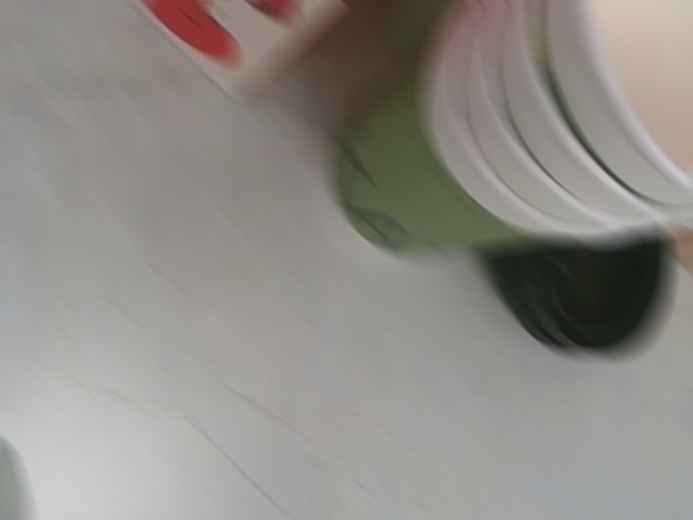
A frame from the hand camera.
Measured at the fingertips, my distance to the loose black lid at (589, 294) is 25.2 centimeters.
